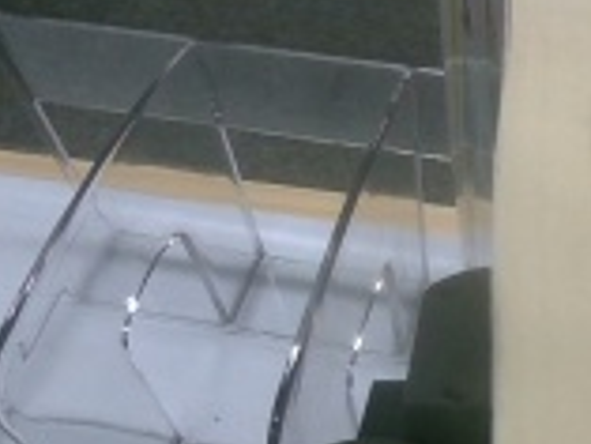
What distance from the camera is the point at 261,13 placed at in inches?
62.55

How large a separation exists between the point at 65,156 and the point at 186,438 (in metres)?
0.13

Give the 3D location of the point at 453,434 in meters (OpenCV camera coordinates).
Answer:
(0.015, 0.021, 0.077)

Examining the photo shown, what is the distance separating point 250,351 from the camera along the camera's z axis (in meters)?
0.36

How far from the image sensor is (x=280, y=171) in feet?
1.41

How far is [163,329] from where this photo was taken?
380mm

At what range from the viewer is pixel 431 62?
1434 mm

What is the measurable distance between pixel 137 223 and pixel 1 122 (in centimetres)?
8.4

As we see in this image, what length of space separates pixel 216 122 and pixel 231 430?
123 millimetres

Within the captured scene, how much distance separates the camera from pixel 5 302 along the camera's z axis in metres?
0.41

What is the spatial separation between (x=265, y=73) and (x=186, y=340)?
0.438ft

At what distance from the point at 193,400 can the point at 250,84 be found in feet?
0.44

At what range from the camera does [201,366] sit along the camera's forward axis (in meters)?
0.36

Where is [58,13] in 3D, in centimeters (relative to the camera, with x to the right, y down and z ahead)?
(-41.7, -37.9, 166.7)

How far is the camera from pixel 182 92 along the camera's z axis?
1.030 feet

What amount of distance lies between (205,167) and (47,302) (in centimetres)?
18.6

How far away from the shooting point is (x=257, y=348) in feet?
1.20

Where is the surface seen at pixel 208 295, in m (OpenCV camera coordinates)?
(-0.037, 0.033, 0.385)
